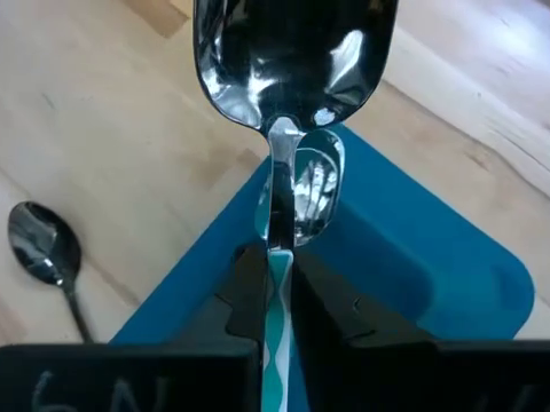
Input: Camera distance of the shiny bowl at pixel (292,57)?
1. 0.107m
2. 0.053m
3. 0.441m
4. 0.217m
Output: 1.
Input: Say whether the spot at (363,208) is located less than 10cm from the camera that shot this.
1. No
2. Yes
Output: 1.
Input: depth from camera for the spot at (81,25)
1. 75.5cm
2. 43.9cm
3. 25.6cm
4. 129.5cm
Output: 3.
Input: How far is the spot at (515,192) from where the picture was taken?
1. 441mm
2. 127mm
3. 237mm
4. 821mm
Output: 3.
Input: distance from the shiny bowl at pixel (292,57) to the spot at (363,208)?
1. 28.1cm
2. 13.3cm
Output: 2.
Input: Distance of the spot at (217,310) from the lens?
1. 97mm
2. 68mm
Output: 2.
